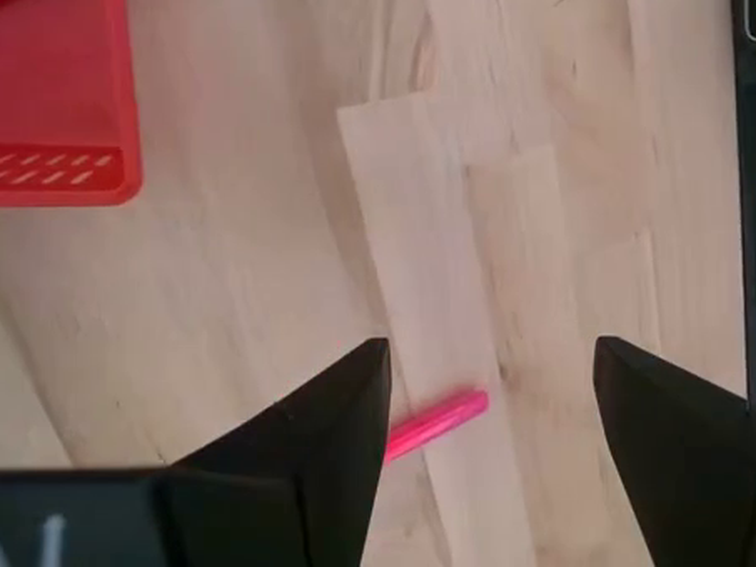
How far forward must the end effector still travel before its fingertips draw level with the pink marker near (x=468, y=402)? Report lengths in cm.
12.6 cm.

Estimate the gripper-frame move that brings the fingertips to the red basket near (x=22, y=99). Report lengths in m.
In the end effector's own frame, reaching the red basket near (x=22, y=99) takes a move of 0.155 m to the left, 0.048 m up and 0.093 m forward.

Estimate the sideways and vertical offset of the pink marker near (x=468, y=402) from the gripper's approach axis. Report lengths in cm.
To center the pink marker near (x=468, y=402) on the tool axis, the gripper moves 0.1 cm to the left and 9.3 cm down.

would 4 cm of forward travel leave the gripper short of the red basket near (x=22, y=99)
Yes.

